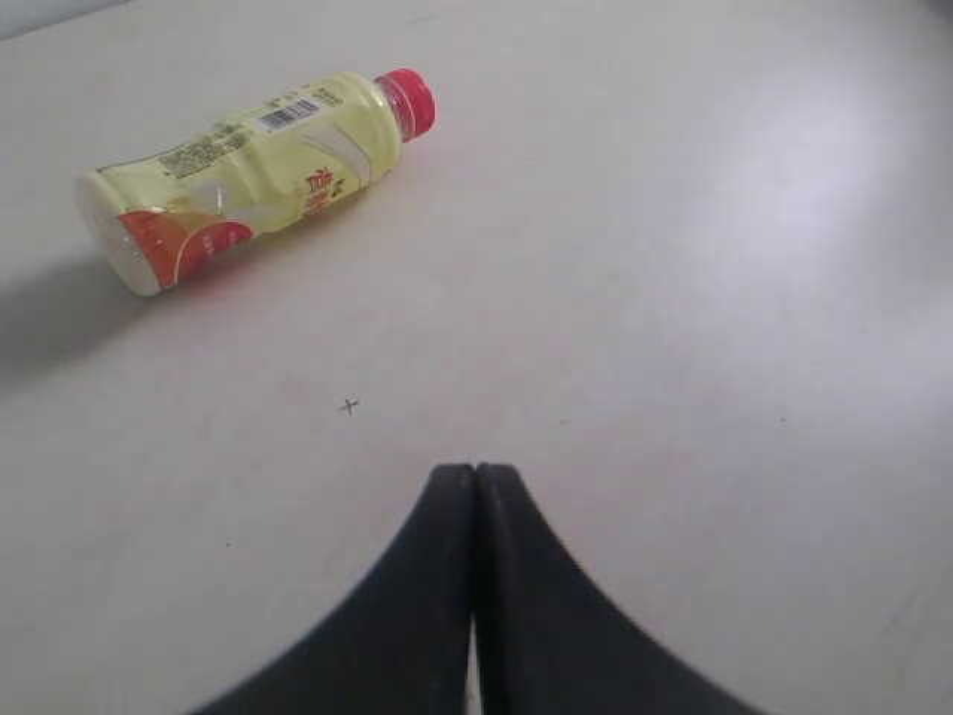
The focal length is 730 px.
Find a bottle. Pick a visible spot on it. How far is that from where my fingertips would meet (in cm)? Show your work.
Where the fingertips would meet: at (483, 519), depth ≈ 12.0 cm
Bottle: at (255, 170), depth ≈ 36.9 cm
Ahead = object depth - fingertip depth = 36.9 - 12.0 = 24.9 cm
Right of the fingertips ≈ -11.1 cm
Down from the fingertips ≈ -10.9 cm
Straight-line distance = sqrt(ahead^2 + right^2 + down^2) = sqrt(24.9^2 + (-11.1)^2 + (-10.9)^2) = 29.4 cm
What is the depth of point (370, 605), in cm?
7.6
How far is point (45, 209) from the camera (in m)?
0.424
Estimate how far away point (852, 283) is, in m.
0.434
